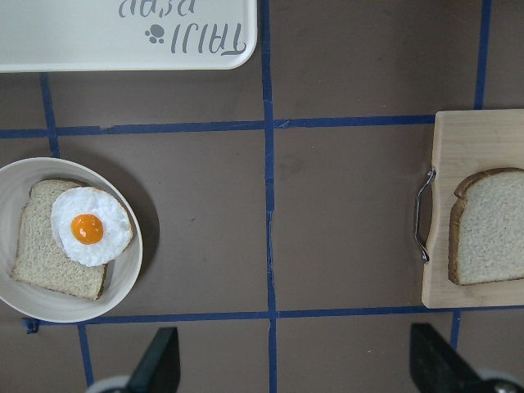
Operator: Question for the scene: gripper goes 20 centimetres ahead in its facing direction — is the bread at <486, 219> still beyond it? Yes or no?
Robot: Yes
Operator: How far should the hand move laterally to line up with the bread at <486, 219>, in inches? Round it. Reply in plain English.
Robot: Centering the tool tip on the bread at <486, 219> calls for a sideways translation of 9 inches right.
